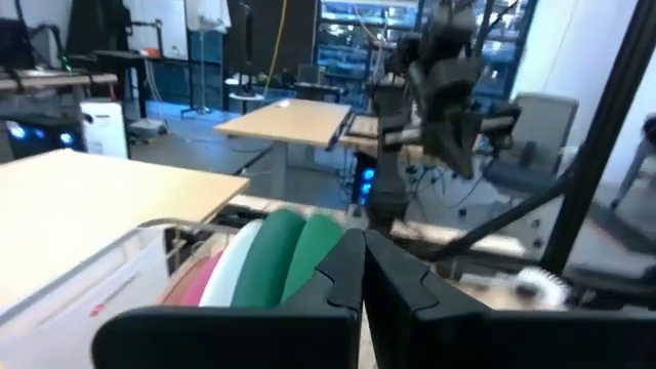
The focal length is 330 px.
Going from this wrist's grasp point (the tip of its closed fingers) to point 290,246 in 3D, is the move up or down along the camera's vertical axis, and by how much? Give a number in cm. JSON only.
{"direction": "down", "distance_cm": 3.4}

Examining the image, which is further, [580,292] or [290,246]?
[580,292]

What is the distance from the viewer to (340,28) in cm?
414.8

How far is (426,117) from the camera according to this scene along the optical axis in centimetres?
43.4

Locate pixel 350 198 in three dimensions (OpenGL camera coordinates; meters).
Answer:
(0.168, -0.095, -2.977)

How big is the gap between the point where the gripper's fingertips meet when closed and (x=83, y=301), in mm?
340

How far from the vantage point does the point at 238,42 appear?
4.06 meters

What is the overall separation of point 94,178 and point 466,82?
108.3cm

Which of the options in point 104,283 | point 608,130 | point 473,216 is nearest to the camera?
point 104,283

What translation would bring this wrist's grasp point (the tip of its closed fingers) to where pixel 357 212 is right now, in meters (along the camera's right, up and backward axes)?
(0.055, -0.043, -0.720)

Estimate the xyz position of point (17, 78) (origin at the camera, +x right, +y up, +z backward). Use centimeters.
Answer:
(-243.3, 84.9, -255.2)

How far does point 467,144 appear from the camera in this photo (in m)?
0.42

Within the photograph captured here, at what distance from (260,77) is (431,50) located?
13.249 feet

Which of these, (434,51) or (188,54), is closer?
(434,51)

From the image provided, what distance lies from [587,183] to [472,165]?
380mm

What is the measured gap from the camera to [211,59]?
419.7 centimetres

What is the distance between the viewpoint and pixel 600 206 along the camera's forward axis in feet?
11.52

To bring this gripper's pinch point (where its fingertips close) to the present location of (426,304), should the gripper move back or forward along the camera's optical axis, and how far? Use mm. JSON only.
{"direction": "back", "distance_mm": 50}

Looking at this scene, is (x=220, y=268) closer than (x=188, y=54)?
Yes

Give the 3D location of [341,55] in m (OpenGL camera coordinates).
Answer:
(0.136, 1.691, -4.247)

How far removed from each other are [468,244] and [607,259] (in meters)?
2.60

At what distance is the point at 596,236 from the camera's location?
287.1 centimetres

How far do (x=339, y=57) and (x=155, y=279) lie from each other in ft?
13.89

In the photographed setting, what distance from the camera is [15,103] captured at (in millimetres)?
2809

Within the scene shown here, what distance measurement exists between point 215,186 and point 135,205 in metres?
0.24

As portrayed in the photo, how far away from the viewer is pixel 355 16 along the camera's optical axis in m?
4.06

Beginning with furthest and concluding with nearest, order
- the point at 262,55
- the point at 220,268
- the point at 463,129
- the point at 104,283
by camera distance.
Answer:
the point at 262,55, the point at 463,129, the point at 104,283, the point at 220,268
